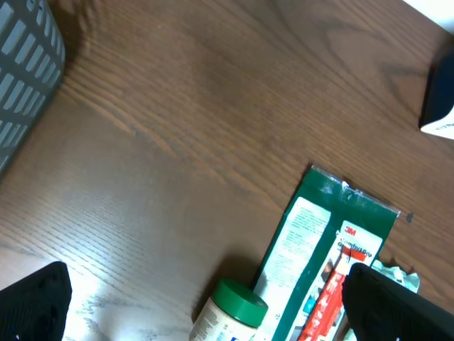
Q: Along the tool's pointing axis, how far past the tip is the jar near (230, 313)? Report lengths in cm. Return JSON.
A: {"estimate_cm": 16.5}
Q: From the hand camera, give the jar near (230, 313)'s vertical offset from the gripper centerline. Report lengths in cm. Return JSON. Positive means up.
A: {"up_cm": -21.9}
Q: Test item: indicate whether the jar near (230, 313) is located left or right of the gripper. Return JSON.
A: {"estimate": "right"}
